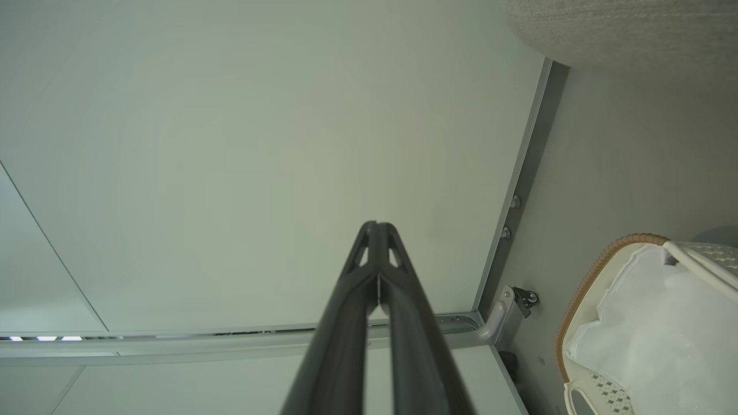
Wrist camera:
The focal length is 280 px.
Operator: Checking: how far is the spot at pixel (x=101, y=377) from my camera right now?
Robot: About 27.9in.
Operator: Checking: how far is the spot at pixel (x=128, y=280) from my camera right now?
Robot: About 28.6in.
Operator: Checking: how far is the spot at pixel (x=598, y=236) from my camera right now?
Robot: About 21.0in.
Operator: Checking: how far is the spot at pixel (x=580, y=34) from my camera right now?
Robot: About 8.2in.
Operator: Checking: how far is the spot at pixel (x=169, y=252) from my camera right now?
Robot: About 27.4in.
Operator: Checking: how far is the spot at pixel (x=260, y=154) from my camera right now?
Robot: About 23.9in.
